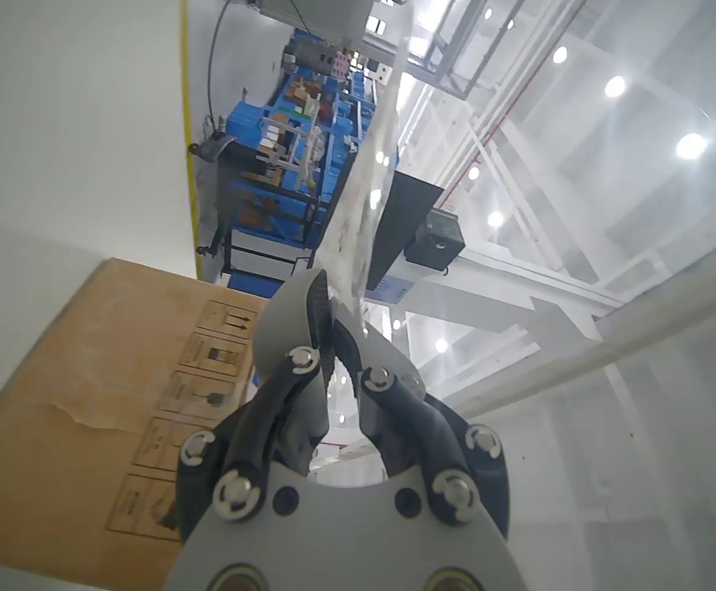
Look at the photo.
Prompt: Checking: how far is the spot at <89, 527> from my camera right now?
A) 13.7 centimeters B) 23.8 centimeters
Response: A

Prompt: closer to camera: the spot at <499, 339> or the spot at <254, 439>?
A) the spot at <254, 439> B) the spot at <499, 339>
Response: A

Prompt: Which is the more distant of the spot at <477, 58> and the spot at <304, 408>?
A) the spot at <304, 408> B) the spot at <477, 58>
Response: B

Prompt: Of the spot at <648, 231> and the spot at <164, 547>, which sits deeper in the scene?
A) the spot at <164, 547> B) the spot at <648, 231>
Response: B

